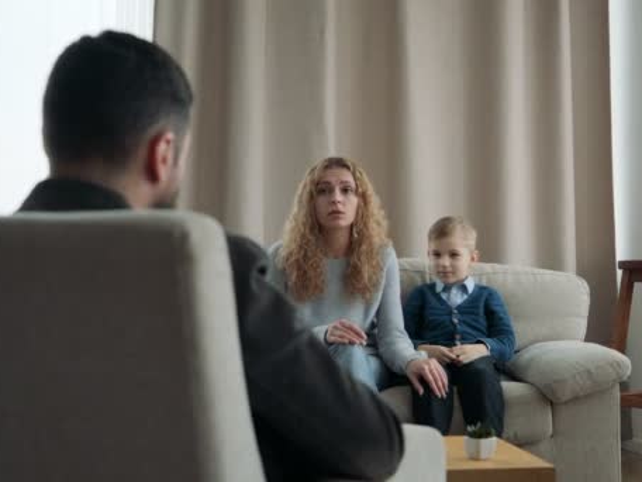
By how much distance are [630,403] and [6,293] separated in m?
3.32

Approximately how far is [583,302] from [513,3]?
1.45 meters

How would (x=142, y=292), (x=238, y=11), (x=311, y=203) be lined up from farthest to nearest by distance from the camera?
(x=238, y=11) → (x=311, y=203) → (x=142, y=292)

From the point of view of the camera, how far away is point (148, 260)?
0.75 metres

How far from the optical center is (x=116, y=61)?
1.03m

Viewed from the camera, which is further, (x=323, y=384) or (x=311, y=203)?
(x=311, y=203)

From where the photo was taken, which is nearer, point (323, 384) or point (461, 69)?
point (323, 384)

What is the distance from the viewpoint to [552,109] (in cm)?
413

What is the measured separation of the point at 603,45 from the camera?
4231mm

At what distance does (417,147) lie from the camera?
395cm

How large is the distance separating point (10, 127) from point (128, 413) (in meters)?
2.96

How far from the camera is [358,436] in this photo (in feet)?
3.13

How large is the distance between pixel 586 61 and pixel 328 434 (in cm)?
367

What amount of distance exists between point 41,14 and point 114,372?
308 centimetres

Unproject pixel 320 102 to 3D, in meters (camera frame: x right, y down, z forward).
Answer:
(0.00, -0.59, 3.82)

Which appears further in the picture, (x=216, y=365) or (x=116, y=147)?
(x=116, y=147)

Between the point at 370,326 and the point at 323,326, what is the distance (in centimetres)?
22

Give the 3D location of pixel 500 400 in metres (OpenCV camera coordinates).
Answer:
(0.57, 0.51, 2.83)

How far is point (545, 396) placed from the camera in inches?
115

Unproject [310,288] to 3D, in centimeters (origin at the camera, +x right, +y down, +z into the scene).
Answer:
(-4, 16, 302)

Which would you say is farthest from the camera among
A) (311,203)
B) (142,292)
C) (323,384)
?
(311,203)

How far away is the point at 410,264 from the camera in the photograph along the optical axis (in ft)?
11.4

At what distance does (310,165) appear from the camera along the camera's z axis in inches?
151
